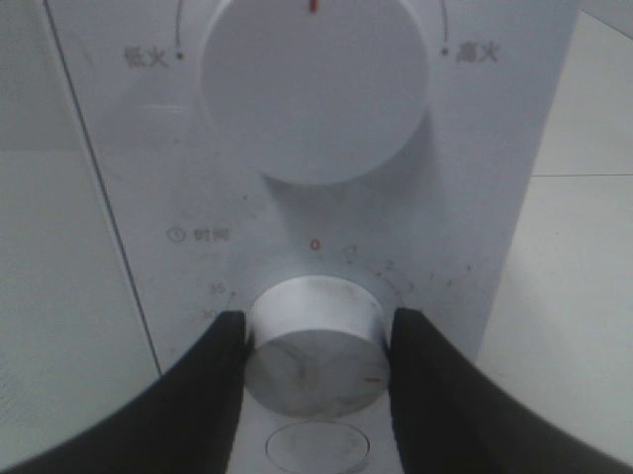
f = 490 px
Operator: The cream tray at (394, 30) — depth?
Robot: There isn't a cream tray in this view.
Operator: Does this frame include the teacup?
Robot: no
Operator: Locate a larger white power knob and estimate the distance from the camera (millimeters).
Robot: (315, 89), 82 mm
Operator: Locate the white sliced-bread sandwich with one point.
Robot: I don't see any white sliced-bread sandwich in this image.
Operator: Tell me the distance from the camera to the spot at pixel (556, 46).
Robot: 97 mm
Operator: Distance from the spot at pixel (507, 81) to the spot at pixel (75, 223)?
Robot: 106 mm
